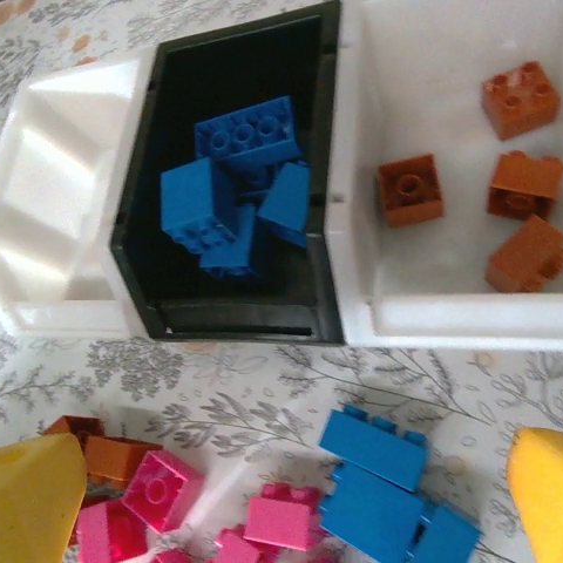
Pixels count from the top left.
### Scanning the photo from top to bottom, do you reach the orange-brown brick at column 520, row 96 after the blue brick at column 372, row 445?
a) no b) yes
a)

### Which side of the blue brick at column 372, row 445, right or left in the camera view, faces away from the orange-brown brick at column 520, row 96?
a) right b) left
b)

### If a robot asked for the item further right, in the camera's view, chose wrongly, which did it take, the blue brick at column 372, row 445 or the orange-brown brick at column 520, row 96?
a) the blue brick b) the orange-brown brick
a)

### Of the two upright gridlines in a rule-of-thirds overlay, which one, left or right, is more distant from the pink brick at column 163, row 489?
a) left b) right
b)

### If the photo were rotated 90 degrees clockwise, which would be further left: the pink brick at column 163, row 489 or the orange-brown brick at column 520, row 96?
a) the pink brick b) the orange-brown brick
a)

### Suppose the arm on whichever side of the frame is closer handles the pink brick at column 163, row 489. Is that the left-side arm?
a) yes b) no
a)

